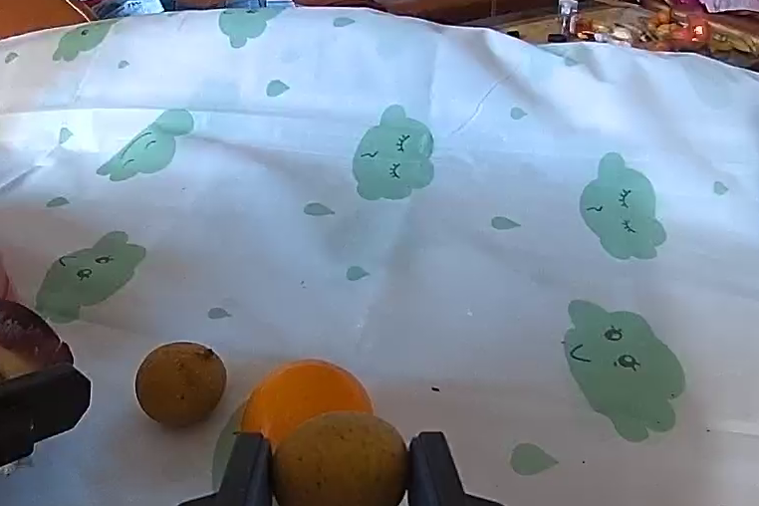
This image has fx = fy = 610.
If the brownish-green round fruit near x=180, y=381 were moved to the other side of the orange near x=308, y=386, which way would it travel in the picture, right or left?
right
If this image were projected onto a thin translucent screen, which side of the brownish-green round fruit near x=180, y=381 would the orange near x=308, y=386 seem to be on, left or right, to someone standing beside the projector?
right
